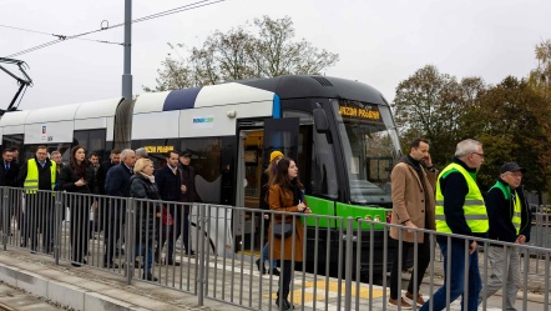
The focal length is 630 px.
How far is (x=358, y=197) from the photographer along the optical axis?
8.69 meters

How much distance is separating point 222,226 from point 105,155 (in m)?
7.29

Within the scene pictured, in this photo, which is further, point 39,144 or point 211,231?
point 39,144

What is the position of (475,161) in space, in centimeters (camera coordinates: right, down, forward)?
(163, 5, 523)

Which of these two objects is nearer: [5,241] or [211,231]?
[211,231]

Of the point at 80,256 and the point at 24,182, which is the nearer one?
the point at 80,256

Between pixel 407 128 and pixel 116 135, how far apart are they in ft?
121

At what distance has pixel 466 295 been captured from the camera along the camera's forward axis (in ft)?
13.6

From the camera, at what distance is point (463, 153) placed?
527 centimetres

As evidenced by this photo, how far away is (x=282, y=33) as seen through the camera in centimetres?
2967

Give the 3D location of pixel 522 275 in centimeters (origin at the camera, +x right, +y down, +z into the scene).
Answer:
(155, 75, 399)

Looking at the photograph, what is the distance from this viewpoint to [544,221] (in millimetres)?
10891

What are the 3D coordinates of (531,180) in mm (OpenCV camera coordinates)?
(16696, 1644, 41857)

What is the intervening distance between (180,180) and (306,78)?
2399 millimetres

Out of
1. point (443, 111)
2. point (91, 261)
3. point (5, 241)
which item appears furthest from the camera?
point (443, 111)

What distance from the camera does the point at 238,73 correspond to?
96.5ft

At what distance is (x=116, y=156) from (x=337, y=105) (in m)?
3.59

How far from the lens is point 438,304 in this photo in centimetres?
456

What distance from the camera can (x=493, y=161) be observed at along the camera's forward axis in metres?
42.0

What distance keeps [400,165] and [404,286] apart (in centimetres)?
250

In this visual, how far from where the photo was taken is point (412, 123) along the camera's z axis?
47245mm

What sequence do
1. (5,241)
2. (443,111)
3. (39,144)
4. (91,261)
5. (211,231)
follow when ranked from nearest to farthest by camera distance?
(211,231), (91,261), (5,241), (39,144), (443,111)

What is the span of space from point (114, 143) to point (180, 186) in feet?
12.7
